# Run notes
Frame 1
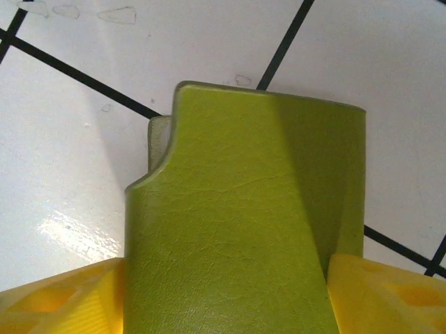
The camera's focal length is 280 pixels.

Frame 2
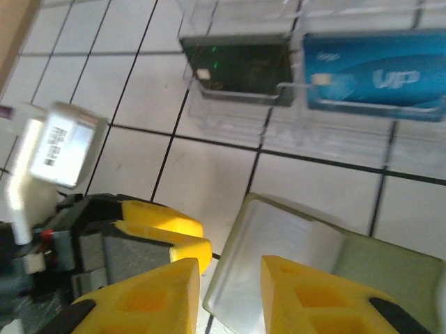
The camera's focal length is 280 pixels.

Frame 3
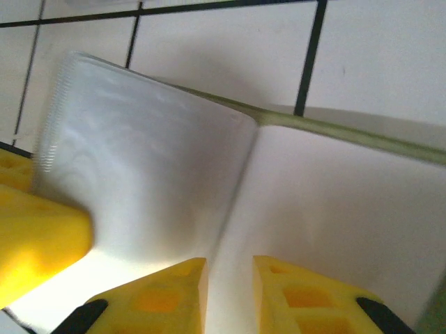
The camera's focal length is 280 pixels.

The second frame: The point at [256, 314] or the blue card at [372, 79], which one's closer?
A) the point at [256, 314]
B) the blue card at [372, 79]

B

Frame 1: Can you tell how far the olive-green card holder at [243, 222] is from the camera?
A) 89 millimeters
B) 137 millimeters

A

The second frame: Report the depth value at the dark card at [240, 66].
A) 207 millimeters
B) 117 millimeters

A

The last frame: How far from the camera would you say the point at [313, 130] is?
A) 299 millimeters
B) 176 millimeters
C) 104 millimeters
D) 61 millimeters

C

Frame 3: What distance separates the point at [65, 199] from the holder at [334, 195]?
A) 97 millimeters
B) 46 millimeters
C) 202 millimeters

A

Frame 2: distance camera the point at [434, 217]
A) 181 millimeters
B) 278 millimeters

A

